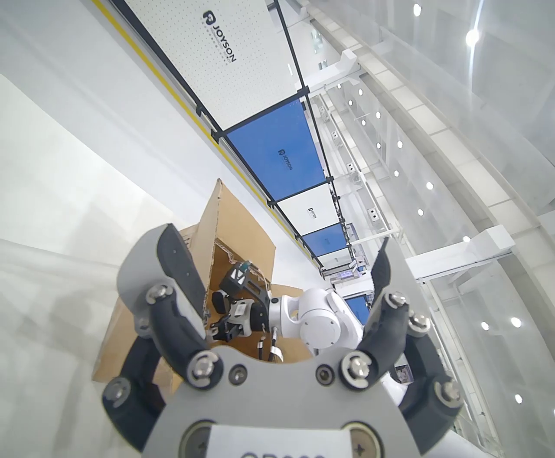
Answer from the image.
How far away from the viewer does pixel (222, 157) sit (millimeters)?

2248

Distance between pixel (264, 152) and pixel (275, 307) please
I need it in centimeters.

236.1

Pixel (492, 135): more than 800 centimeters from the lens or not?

Nope.

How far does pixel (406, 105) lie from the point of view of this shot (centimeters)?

482.1

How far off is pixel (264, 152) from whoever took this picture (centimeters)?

248.9

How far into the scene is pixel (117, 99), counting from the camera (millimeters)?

1186

